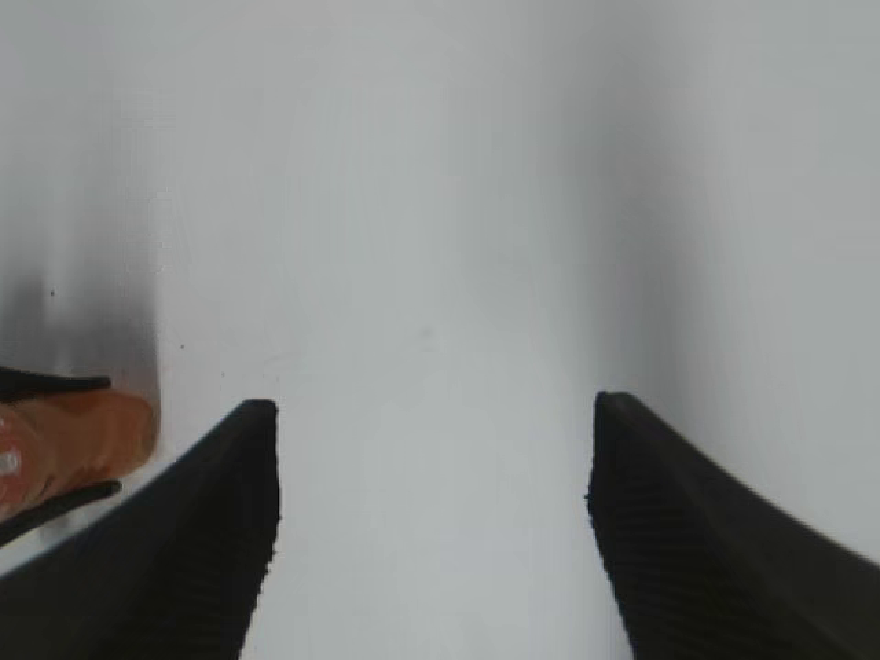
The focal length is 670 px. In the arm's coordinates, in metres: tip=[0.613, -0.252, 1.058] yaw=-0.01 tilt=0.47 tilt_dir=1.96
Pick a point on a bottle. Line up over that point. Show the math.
Bottle: at (69, 440)
Going straight down, the gripper lands at: (519, 350)
Offset right in the image ≈ -0.233 m
Offset up in the image ≈ -0.044 m
Image right, in the arm's axes = (cos(yaw), sin(yaw)) = (cos(-0.01), sin(-0.01)) = (1.000, -0.010)
Image up, in the arm's axes = (-sin(yaw), cos(yaw)) = (0.010, 1.000)
Move = offset right × image right + offset up × image up = -0.233 × (1.000, -0.010) + (-0.044) × (0.010, 1.000) = (-0.233, -0.042) m
New position = tip + move = (0.613, -0.252) + (-0.233, -0.042) = (0.380, -0.294) m
Distance to move = √((-0.233)² + (-0.042)²) = 0.237 m
Already lined up (within 0.02 m)? 0.237 ≥ 0.02, so no
